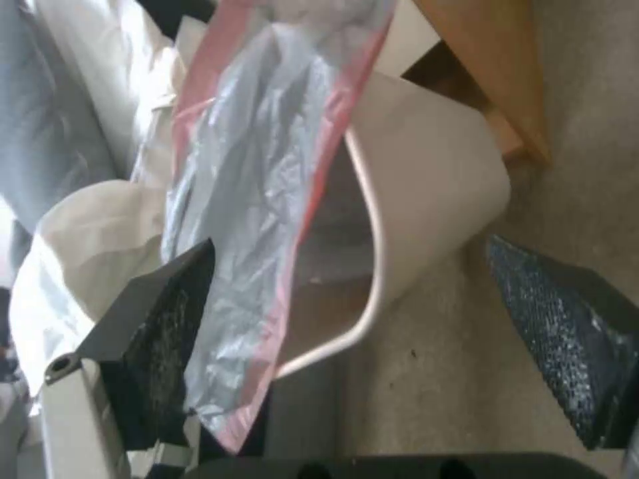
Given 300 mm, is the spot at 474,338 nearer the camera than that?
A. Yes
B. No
B.
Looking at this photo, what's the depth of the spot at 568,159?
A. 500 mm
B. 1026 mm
A.
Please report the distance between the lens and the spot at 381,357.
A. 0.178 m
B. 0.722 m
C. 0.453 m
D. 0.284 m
B.
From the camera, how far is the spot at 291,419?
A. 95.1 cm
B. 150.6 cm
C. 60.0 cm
C.
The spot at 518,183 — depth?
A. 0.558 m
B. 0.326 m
A.
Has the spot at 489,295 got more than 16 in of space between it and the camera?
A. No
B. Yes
B.
